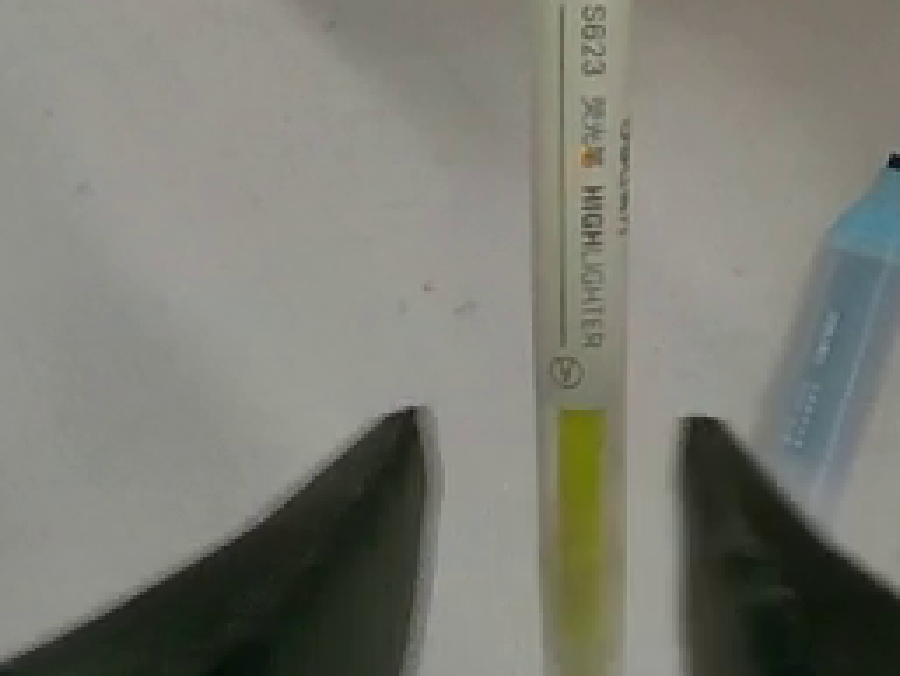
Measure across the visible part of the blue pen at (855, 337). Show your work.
True span ≈ 2.4 cm
Edge pixels: (798, 317), (888, 349)
Span in pixels = √((888 − 798)² + (349 − 317)²) = 96 px
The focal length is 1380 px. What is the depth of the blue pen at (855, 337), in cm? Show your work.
Depth = focal length × true span / span in pixels = 1380 × 2.4 / 96 = 34.5 cm
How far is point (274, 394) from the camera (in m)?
0.396
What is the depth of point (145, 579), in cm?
38.7
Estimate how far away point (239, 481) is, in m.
0.389
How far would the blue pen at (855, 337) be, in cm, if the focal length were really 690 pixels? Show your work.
Depth = focal length × true span / span in pixels = 690 × 2.4 / 96 = 17.2 cm
